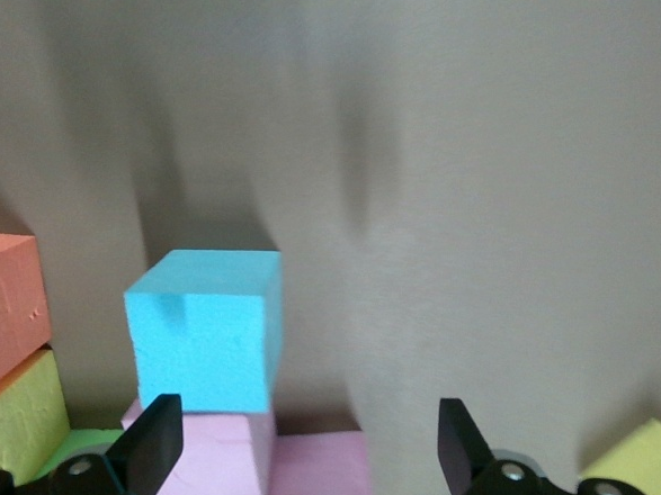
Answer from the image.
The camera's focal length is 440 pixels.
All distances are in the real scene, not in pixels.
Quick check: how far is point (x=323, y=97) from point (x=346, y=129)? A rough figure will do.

Roughly 19 mm

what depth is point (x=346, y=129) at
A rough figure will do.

Roughly 221 mm

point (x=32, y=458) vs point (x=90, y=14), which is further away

Point (x=32, y=458)

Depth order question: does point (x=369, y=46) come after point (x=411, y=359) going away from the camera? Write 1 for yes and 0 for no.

0

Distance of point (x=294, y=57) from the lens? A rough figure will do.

Roughly 211 mm

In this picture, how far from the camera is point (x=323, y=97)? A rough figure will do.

Roughly 217 mm

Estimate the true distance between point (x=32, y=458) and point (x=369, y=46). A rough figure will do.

Roughly 281 mm

